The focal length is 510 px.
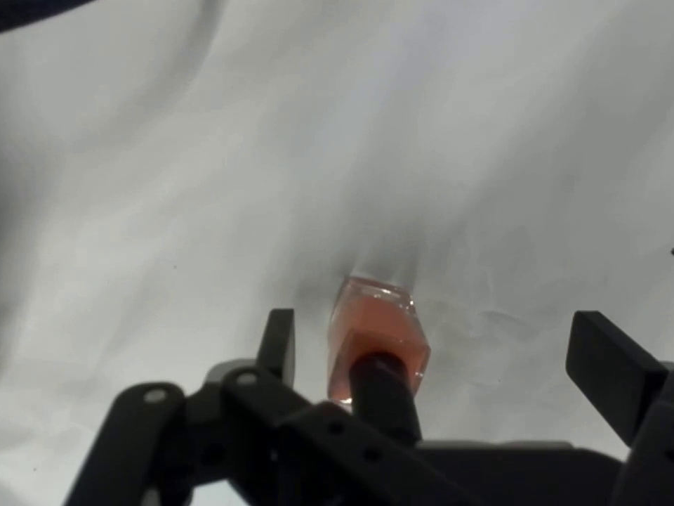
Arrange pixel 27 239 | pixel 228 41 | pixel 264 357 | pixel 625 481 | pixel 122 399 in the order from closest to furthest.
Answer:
pixel 625 481, pixel 122 399, pixel 264 357, pixel 228 41, pixel 27 239

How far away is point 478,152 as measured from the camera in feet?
0.595

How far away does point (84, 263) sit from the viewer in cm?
19.5

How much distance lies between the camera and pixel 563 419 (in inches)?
8.54

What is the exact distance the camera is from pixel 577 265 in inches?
7.67

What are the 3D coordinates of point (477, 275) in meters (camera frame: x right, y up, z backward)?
(0.053, -0.009, -0.196)

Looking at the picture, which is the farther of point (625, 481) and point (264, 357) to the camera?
point (264, 357)

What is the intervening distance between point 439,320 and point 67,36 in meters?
0.165

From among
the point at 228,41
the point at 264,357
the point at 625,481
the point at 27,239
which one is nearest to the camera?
the point at 625,481

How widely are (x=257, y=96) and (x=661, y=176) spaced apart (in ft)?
0.476

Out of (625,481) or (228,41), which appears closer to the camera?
(625,481)

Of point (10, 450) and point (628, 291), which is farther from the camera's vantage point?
point (10, 450)

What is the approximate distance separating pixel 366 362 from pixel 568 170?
10.0 centimetres

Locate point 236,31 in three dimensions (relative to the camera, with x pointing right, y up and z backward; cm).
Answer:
(-3.3, 7.3, -16.9)

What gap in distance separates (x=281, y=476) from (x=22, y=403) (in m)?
0.170

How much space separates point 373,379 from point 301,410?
52 millimetres

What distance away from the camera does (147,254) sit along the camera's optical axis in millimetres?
193

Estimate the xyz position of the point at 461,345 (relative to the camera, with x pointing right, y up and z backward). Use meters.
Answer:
(0.050, -0.037, -0.206)

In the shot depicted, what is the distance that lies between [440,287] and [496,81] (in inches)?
3.01

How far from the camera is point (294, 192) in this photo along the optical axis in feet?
0.610

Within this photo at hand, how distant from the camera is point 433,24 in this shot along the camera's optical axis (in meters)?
0.169

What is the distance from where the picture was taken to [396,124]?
0.179 metres

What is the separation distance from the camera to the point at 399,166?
0.183 m
